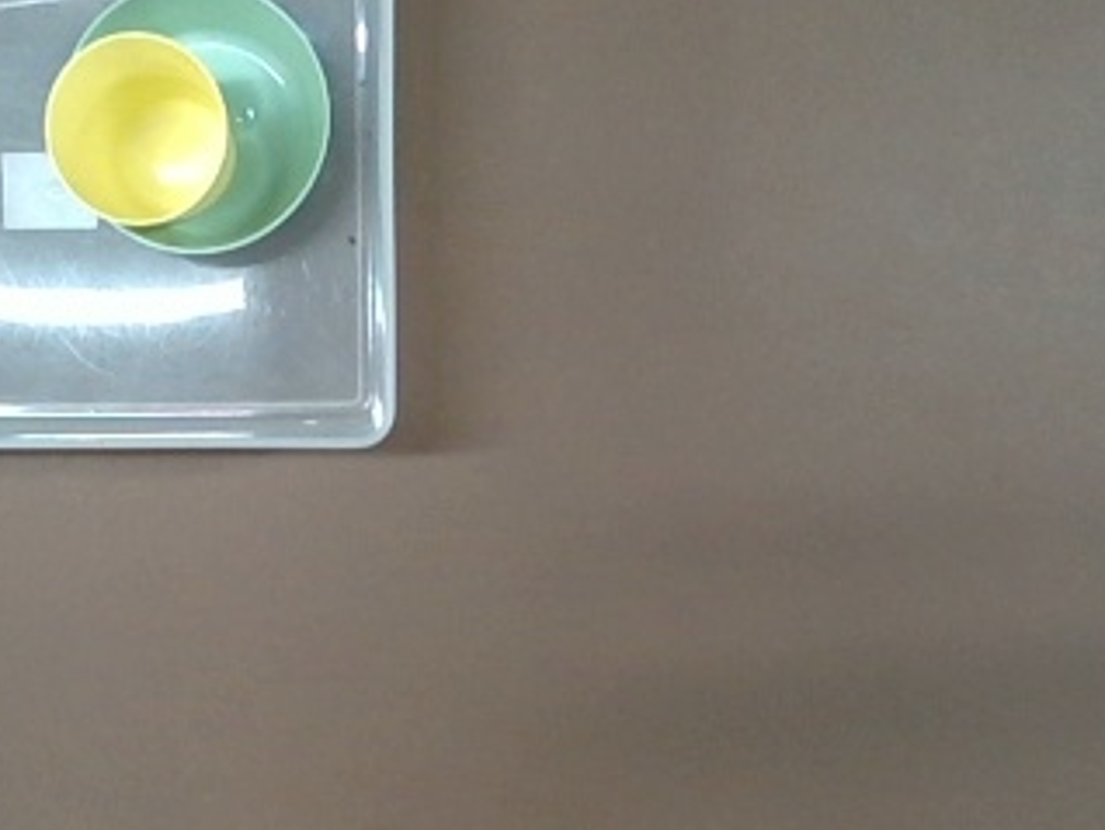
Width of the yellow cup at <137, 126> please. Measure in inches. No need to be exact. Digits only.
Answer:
3
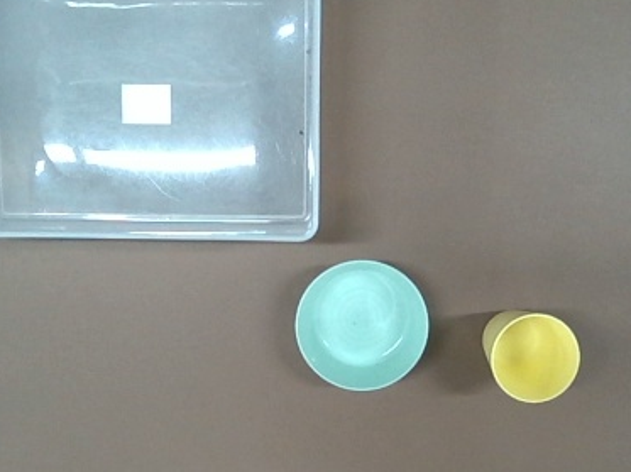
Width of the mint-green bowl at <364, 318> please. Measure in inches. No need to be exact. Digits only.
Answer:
5
